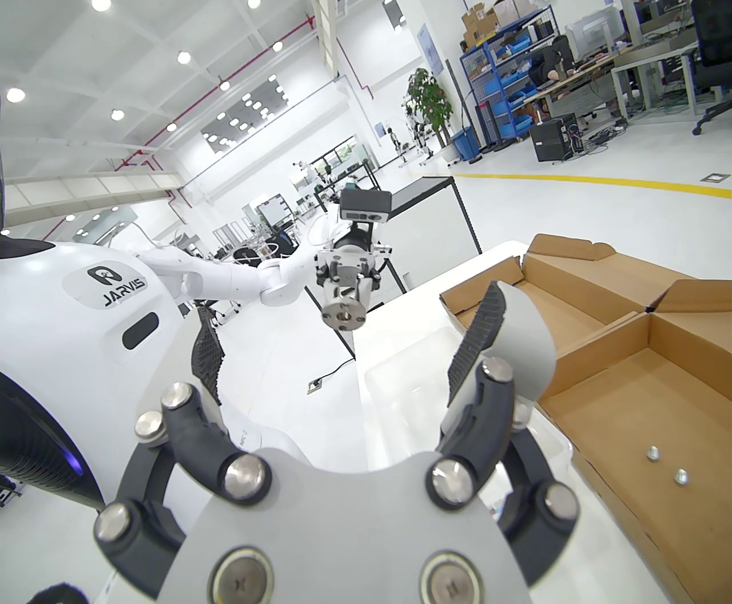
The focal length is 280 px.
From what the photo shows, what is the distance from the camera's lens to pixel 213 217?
6.289 m

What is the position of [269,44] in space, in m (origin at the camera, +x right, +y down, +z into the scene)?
(-1.610, -4.848, 5.182)

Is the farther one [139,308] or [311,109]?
[311,109]

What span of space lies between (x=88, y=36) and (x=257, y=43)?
3.001m

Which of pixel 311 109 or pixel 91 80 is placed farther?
pixel 311 109

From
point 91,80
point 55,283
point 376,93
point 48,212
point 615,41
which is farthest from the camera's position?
point 376,93

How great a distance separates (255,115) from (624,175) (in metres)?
6.479

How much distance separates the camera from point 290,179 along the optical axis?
622.2 centimetres

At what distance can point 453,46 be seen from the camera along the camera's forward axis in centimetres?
366.6

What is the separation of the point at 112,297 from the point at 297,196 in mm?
6476

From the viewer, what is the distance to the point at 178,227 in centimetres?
605.8

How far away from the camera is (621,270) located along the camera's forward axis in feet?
1.974

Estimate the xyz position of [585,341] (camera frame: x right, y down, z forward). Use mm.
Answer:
(344, 72, 387)

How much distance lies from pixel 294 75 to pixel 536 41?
454.7 centimetres

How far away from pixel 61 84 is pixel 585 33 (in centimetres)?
628.2

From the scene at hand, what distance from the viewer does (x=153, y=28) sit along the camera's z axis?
10.898 ft

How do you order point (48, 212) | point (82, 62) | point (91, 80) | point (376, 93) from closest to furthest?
point (82, 62) → point (91, 80) → point (48, 212) → point (376, 93)

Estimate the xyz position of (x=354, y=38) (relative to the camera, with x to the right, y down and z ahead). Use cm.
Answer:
(4.5, -512.1, 532.6)

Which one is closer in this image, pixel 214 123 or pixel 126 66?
pixel 126 66

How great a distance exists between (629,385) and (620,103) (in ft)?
13.824

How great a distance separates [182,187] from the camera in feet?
20.366

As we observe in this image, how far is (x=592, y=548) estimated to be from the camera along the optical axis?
25.7cm

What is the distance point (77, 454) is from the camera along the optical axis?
0.903 feet
